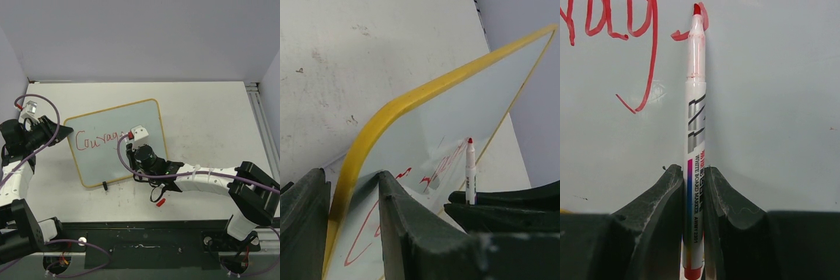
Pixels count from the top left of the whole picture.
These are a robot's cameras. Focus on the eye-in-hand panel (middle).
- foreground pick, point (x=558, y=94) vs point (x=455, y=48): point (x=455, y=48)
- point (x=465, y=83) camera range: 18.3 cm
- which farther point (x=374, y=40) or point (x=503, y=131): point (x=503, y=131)
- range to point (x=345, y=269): 19.7 cm
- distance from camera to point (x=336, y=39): 43.6 cm
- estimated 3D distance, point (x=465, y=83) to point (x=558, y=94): 81.9 cm
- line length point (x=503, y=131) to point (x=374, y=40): 46.3 cm
